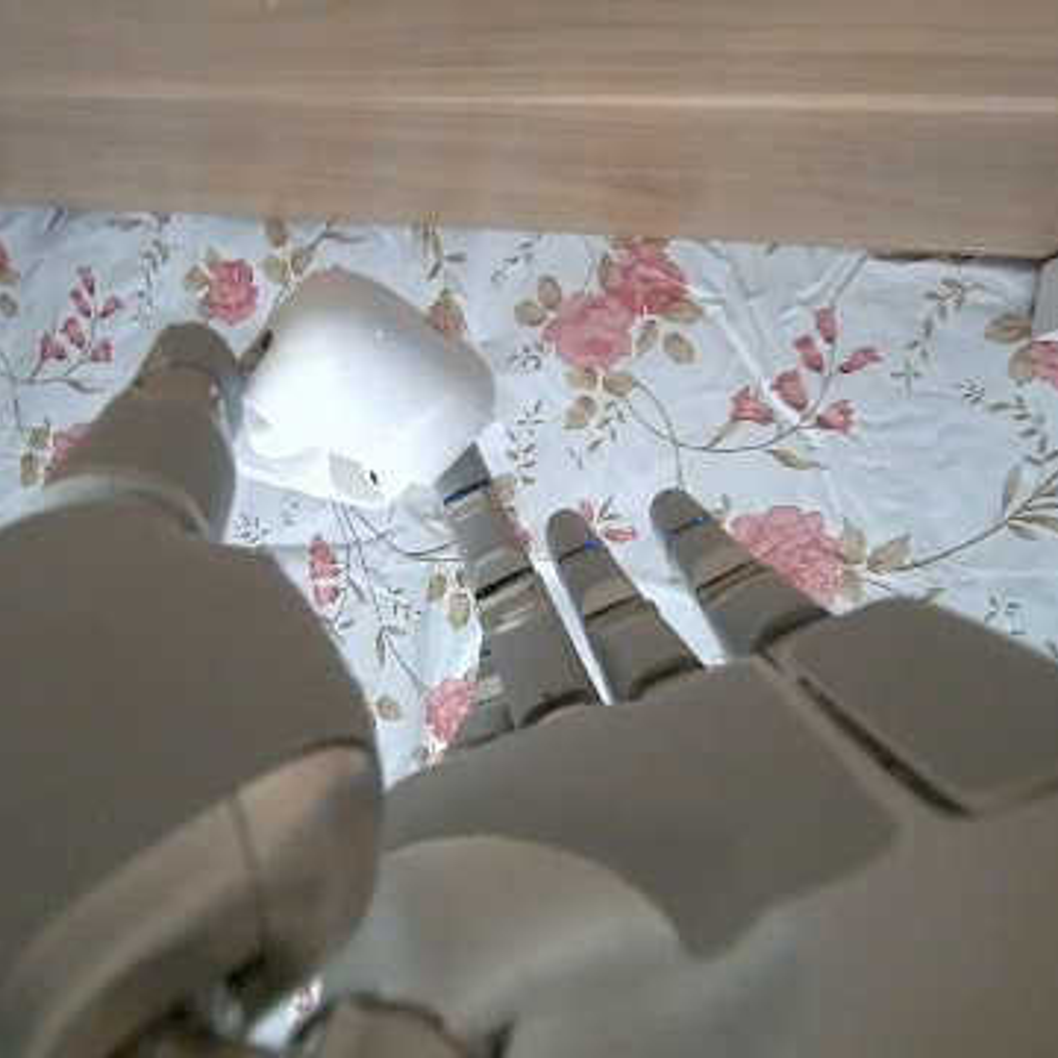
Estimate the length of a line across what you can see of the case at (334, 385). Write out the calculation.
Actual size ≈ 4.5 cm
Endpoints: (263, 334), (446, 466)
Size in pixels = √((446 - 263)² + (466 - 334)²) = 226 px
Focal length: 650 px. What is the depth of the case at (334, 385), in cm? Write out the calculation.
Depth = focal length · actual size / size in pixels = 650 · 4.5 / 226 = 12.9 cm
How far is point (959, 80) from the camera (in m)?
0.248
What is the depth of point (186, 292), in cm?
54.5
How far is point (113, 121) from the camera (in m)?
0.370
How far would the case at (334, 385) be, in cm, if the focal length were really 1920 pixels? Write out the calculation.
Depth = focal length · actual size / size in pixels = 1920 · 4.5 / 226 = 38.2 cm
